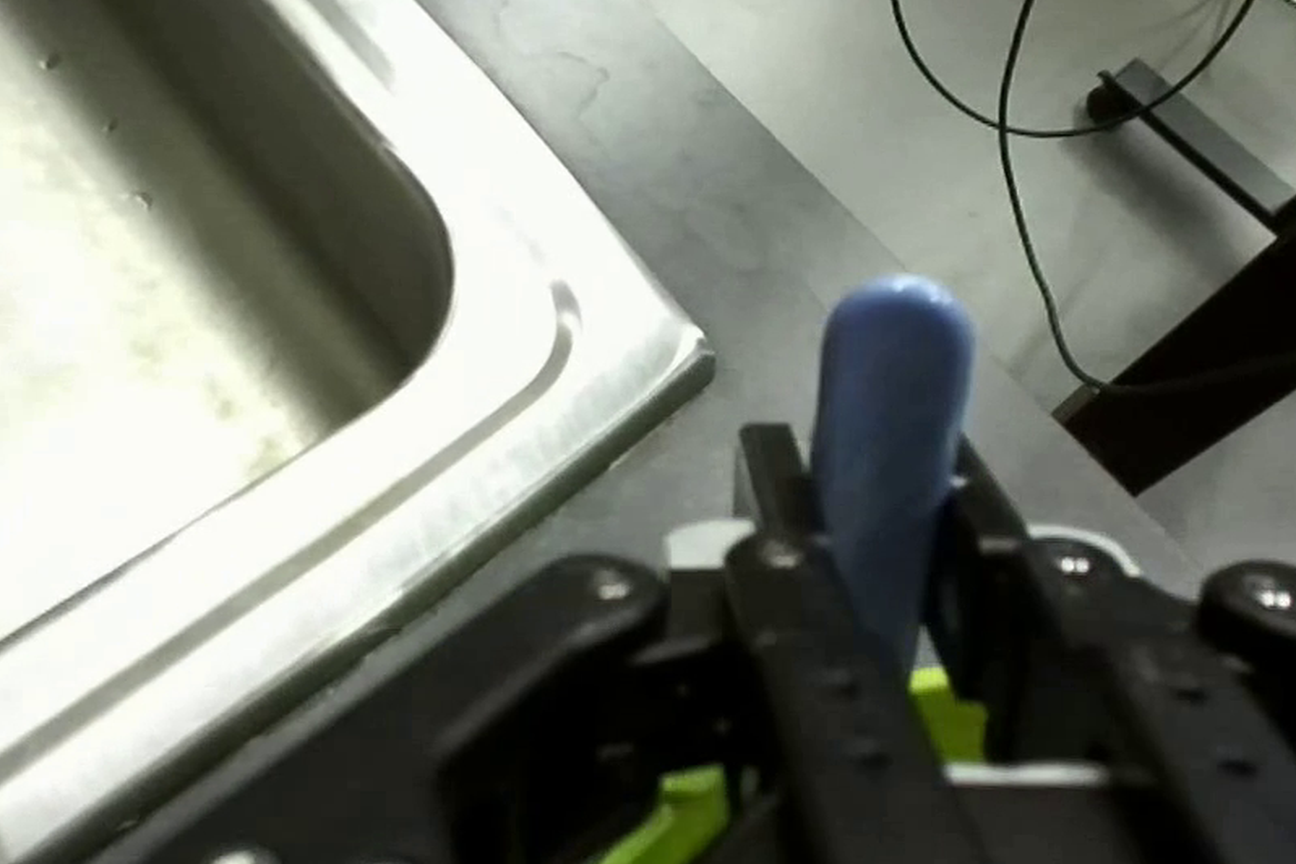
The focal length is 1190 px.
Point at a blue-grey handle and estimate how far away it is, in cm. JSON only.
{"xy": [894, 359], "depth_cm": 14.4}
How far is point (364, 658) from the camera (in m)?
0.258
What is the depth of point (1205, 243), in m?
1.564
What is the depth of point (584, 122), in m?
0.332
